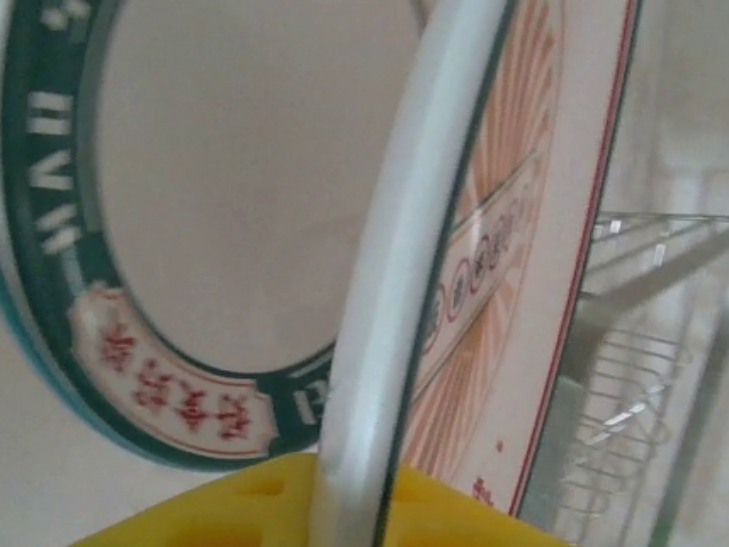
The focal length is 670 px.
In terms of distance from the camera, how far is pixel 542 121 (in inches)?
6.05

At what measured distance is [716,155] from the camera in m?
0.54

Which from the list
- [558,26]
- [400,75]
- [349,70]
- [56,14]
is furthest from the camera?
[400,75]

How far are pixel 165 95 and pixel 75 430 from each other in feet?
0.38

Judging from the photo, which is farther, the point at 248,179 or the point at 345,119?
the point at 345,119

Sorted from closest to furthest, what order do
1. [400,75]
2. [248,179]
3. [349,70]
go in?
[248,179]
[349,70]
[400,75]

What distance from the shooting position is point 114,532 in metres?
0.07

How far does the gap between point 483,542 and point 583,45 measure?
122 mm

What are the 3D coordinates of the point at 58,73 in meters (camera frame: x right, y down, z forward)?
(-0.056, -0.036, 0.118)

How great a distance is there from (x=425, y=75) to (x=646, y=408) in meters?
0.76

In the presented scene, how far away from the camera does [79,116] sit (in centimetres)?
12.7

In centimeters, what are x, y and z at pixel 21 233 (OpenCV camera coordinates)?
(-6.1, -0.7, 11.5)

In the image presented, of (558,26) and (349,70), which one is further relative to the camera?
(349,70)

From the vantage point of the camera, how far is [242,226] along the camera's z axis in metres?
0.18

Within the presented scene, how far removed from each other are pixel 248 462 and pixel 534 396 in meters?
0.09

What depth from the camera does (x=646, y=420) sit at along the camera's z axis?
2.441 feet

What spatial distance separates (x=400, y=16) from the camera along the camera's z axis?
0.699ft

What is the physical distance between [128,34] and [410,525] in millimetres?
114

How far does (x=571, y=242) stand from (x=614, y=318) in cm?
5.3

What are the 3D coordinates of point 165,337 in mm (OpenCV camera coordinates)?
(-48, 16, 159)

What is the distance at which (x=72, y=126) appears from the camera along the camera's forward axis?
125mm

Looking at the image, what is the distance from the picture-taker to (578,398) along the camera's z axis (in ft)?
0.76

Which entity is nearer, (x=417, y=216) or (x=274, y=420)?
(x=417, y=216)
